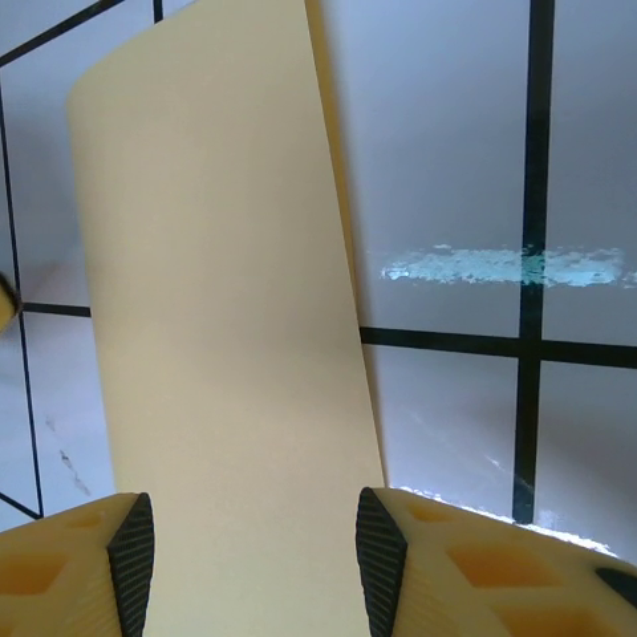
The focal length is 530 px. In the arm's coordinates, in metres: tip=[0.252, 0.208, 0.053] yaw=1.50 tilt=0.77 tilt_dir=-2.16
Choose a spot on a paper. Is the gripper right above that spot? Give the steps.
Paper: pixel (218, 292)
Where the gripper would land: (371, 449)
Offset right in the image ≈ -0.048 m
Offset up in the image ≈ 0.038 m
Image right, in the arm's axes = (cos(yaw), sin(yaw)) = (cos(1.50), sin(1.50)) = (0.071, 0.997)
Image up, in the arm's axes = (-sin(yaw), cos(yaw)) = (-0.997, 0.071)
Move = offset right × image right + offset up × image up = -0.048 × (0.071, 0.997) + 0.038 × (-0.997, 0.071) = (-0.041, -0.045) m
New position = tip + move = (0.252, 0.208) + (-0.041, -0.045) = (0.211, 0.163) m
Length of the move = √((-0.041)² + (-0.045)²) = 0.061 m
Lined up (within 0.02 m)? 0.061 ≥ 0.02, so no
